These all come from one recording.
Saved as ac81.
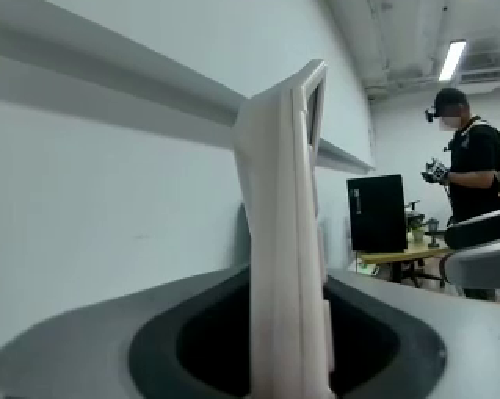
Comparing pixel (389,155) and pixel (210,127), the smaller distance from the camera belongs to pixel (210,127).
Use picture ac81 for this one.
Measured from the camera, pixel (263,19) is eighty-four centimetres away.
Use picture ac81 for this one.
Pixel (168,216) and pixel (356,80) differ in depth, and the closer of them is pixel (168,216).
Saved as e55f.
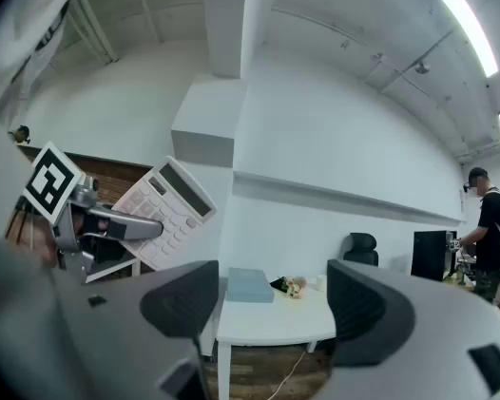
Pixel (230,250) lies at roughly one hundred six centimetres from the camera.
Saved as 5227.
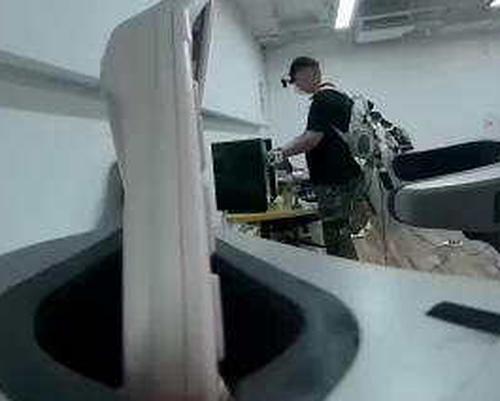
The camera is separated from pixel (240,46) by three hundred fifty-eight centimetres.
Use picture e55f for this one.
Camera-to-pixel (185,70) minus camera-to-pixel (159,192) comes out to eighty-one centimetres.
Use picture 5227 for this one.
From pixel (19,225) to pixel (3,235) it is seven centimetres.
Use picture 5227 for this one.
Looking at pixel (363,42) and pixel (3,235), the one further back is pixel (363,42).
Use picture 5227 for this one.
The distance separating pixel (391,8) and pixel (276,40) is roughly two hundred eighteen centimetres.
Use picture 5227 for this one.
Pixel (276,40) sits five hundred one centimetres from the camera.
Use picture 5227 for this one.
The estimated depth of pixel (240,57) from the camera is three hundred fifty-five centimetres.
